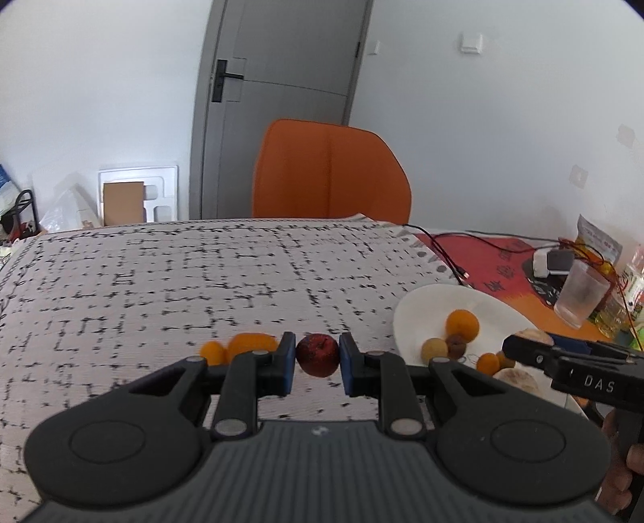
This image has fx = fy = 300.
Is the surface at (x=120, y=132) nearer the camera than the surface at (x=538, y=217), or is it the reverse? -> the surface at (x=538, y=217)
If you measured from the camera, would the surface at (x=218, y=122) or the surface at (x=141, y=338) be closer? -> the surface at (x=141, y=338)
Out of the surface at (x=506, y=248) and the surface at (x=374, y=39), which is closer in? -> the surface at (x=506, y=248)
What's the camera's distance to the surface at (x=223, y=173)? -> 153.0 centimeters
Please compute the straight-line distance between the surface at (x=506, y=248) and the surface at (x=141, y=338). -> 74.7 centimeters
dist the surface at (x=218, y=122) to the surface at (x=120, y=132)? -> 54.2 centimeters
